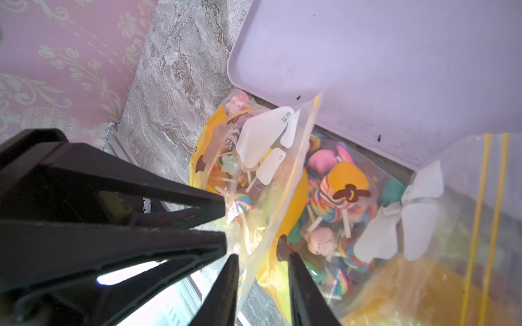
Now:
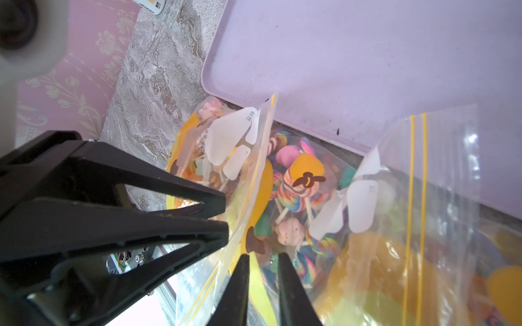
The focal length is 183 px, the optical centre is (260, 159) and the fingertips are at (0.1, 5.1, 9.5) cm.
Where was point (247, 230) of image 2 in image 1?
[278, 238]
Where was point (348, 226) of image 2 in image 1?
[403, 254]
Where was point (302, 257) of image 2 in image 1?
[332, 268]
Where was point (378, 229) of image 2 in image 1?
[433, 258]
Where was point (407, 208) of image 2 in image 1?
[470, 237]
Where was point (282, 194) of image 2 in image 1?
[316, 203]
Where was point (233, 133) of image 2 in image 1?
[267, 134]
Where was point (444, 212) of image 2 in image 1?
[520, 247]
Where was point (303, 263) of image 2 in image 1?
[333, 274]
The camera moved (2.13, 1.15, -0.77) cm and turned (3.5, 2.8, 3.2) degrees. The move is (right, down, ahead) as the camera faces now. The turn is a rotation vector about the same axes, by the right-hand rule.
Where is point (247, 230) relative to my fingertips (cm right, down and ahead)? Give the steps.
In image 1: (278, 238)
Lens distortion: small
With the camera's turn undone = (278, 238) rotated by (-3.5, -2.8, -3.2) degrees = (274, 250)
Shift in x = 274 − 247 = 27 px
Pixels from centre = 274 − 260 = 14 px
Depth = (focal length × move right − pixels from centre × move ahead) / shift = (183 × 2.13 − 14 × (-0.77)) / 27 = (389.79 − (-10.78)) / 27 = 400.57 / 27 = 14.8 cm
Right of the camera ≈ -1.1 cm
Down from the camera ≈ 5.4 cm
Offset = (right, down, depth) − fingertips = (-1.1, 5.4, 14.8) − (0.1, 5.1, 9.5) = (-1.2, 0.3, 5.3) cm
Would closing now pinch that exact spot? no
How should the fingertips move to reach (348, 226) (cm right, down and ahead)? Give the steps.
In image 1: (403, 254)
Lens distortion: small
With the camera's turn undone = (403, 254) rotated by (-3.5, -2.8, -3.2) degrees = (399, 257)
Shift in x = 399 − 348 = 51 px
Pixels from centre = 399 − 260 = 139 px
Depth = (focal length × move right − pixels from centre × move ahead) / shift = (183 × 2.13 − 139 × (-0.77)) / 51 = (389.79 − (-107.03)) / 51 = 496.82 / 51 = 9.7 cm
Right of the camera ≈ 4.7 cm
Down from the camera ≈ 3.3 cm
Offset = (right, down, depth) − fingertips = (4.7, 3.3, 9.7) − (0.1, 5.1, 9.5) = (4.6, -1.8, 0.2) cm
Would closing now pinch that exact spot? maybe
